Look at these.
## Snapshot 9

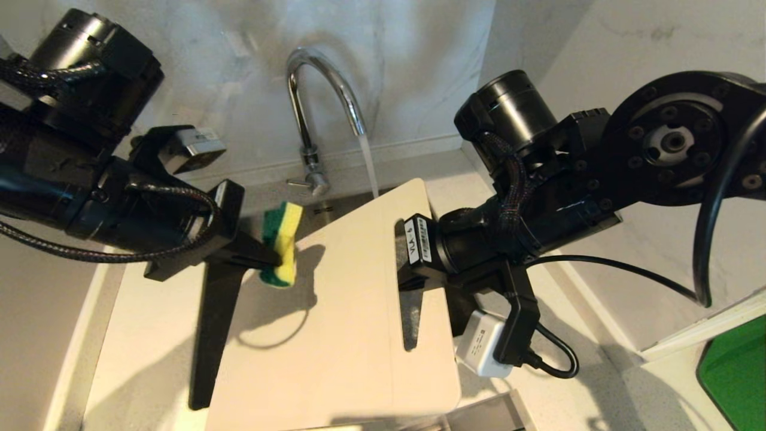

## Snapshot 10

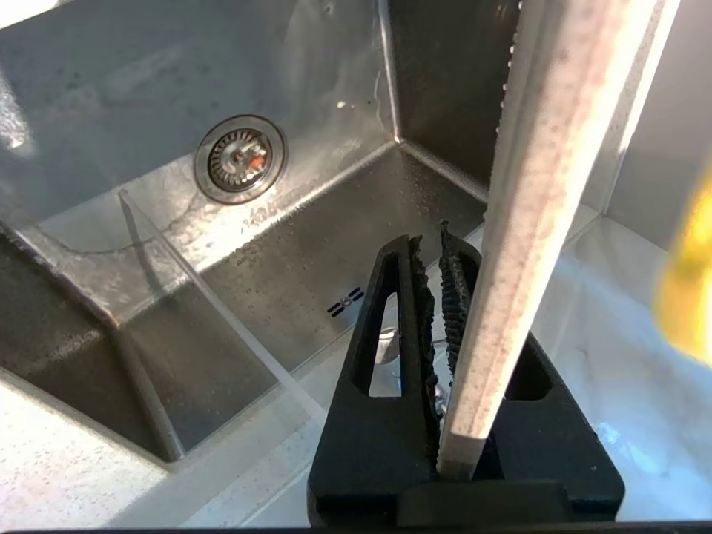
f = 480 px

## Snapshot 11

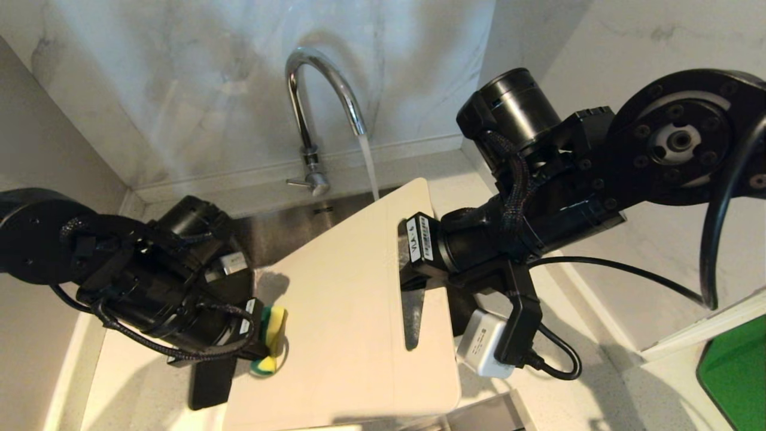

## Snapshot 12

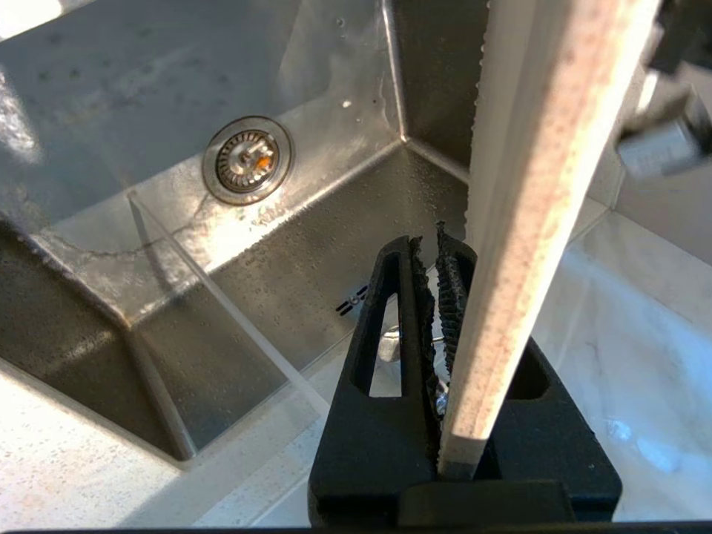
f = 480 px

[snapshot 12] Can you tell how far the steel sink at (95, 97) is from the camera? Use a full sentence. The camera sees the steel sink at (95, 97) at a depth of 45.6 cm.
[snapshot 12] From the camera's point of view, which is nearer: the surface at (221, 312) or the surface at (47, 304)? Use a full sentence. Of the surface at (47, 304) and the surface at (221, 312), the one nearer the lens is the surface at (47, 304).
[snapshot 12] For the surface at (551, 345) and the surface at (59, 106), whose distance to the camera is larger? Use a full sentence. Seen from the camera, of the surface at (551, 345) and the surface at (59, 106) the further one is the surface at (551, 345).
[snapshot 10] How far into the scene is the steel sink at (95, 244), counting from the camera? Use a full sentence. In camera coordinates, the steel sink at (95, 244) has a depth of 54.2 cm.
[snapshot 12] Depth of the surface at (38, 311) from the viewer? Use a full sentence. Looking through the camera, the surface at (38, 311) is about 43.2 cm away.
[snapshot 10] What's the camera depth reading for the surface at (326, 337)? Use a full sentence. Looking through the camera, the surface at (326, 337) is about 57.4 cm away.
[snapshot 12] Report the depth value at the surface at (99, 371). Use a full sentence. The z-distance from the camera to the surface at (99, 371) is 46.8 cm.
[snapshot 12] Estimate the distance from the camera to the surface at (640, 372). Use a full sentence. The estimated depth of the surface at (640, 372) from the camera is 61.8 cm.
